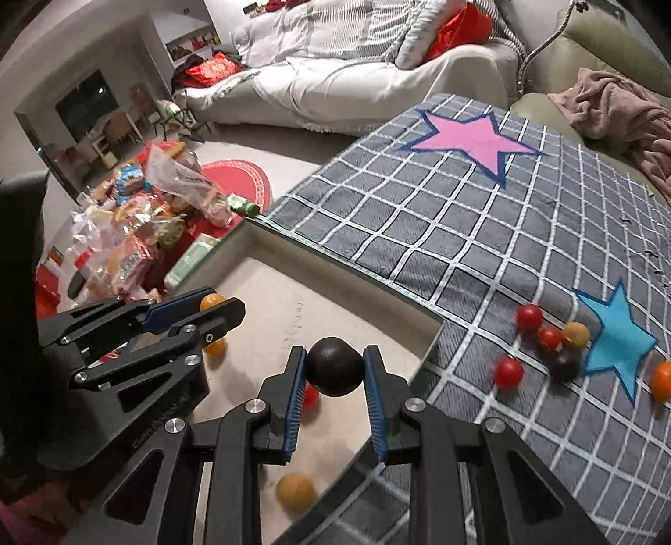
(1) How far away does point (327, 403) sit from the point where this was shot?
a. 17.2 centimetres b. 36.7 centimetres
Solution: a. 17.2 centimetres
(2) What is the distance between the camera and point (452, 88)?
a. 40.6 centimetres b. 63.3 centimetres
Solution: b. 63.3 centimetres
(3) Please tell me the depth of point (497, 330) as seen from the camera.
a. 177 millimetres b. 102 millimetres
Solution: a. 177 millimetres
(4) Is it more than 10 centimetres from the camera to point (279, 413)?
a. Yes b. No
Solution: b. No
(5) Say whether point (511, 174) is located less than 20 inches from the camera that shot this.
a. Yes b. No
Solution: a. Yes
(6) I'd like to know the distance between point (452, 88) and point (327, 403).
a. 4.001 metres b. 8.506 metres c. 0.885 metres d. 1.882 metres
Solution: c. 0.885 metres
